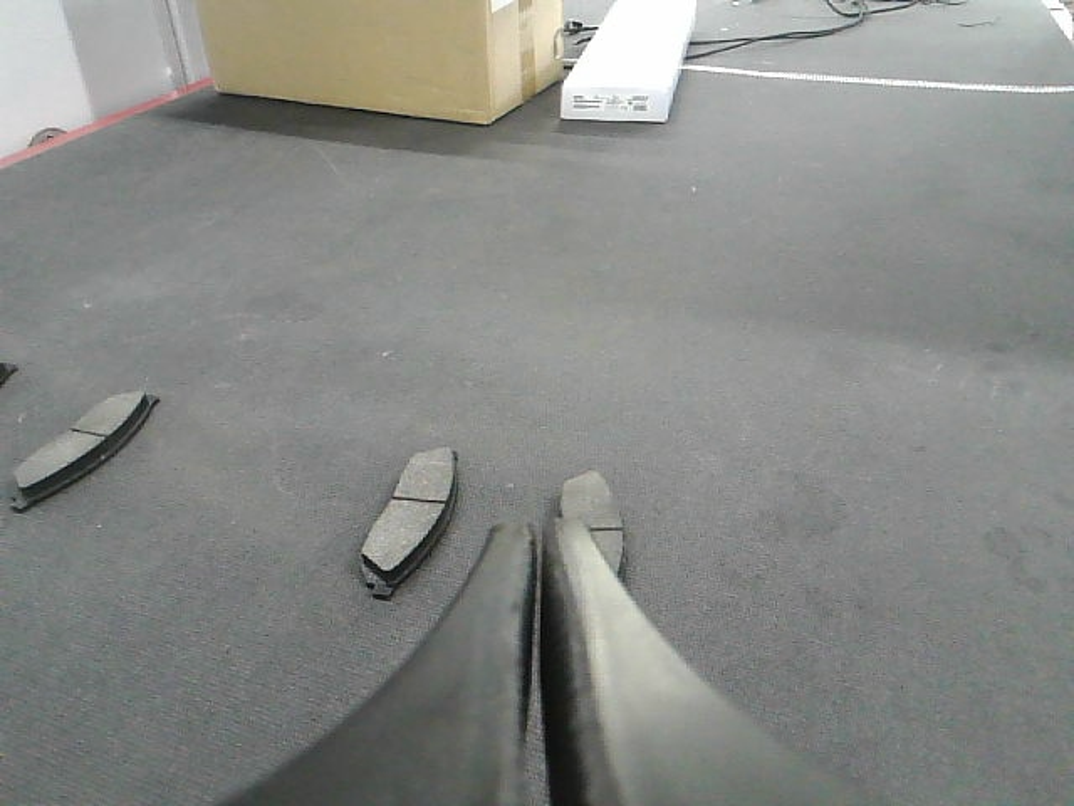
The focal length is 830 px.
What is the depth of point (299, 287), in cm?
72.0
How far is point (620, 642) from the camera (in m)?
0.084
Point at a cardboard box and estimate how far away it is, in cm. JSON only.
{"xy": [448, 59], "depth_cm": 105.3}
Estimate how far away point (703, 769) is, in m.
0.062
